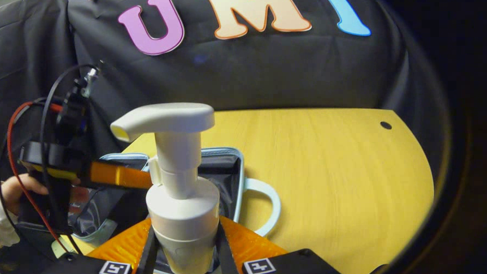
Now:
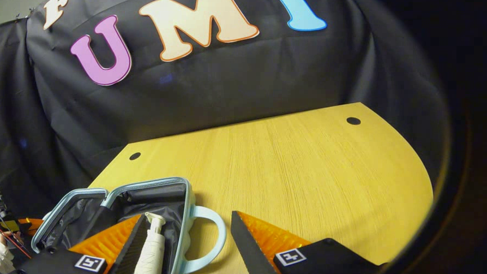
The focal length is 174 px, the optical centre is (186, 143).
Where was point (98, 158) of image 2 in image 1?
hidden
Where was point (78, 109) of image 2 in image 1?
[118, 76]
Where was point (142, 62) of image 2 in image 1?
[194, 37]
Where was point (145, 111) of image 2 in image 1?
[191, 84]
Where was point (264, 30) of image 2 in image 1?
[316, 26]
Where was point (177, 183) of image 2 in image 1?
[226, 154]
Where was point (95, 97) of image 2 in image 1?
[138, 65]
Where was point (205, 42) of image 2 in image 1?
[261, 27]
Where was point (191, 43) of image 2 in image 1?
[246, 26]
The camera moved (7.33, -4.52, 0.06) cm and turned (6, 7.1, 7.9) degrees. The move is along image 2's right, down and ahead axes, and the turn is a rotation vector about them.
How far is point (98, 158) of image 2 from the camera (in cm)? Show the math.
In image 1: hidden, so can't triangulate
Estimated depth ≈ 91.1 cm
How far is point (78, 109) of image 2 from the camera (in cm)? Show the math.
In image 1: (118, 76)
Lens distortion: too large to triangulate
Estimated depth ≈ 75.2 cm
